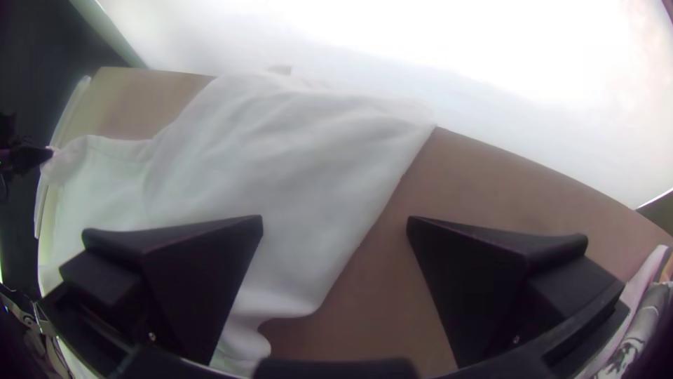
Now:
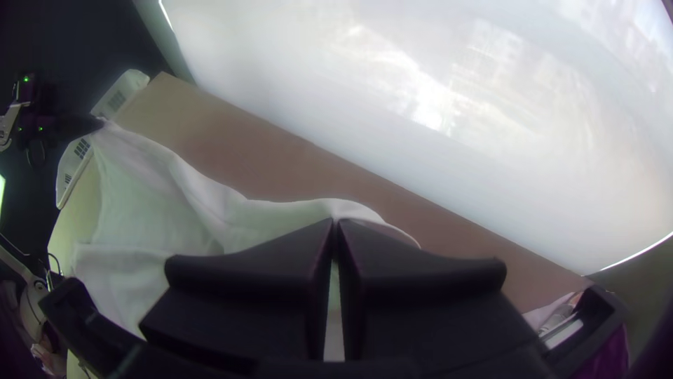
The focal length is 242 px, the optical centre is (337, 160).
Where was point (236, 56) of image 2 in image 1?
[168, 23]
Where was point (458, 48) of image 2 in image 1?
out of view
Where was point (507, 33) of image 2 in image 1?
out of view
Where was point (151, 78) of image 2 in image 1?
[92, 76]
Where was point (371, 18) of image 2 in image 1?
out of view
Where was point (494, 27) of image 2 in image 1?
out of view
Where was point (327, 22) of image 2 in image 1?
out of view
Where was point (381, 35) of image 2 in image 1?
out of view
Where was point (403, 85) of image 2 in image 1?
out of view
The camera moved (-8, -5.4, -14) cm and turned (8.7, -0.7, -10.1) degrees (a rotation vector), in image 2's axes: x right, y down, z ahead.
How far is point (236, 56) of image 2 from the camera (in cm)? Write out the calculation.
Match in image 1: (168, 23)
Lens distortion: too large to triangulate
Estimated depth ≈ 68.2 cm
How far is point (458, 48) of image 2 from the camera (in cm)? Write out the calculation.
Match in image 1: out of view, so can't triangulate
Estimated depth ≈ 30.5 cm
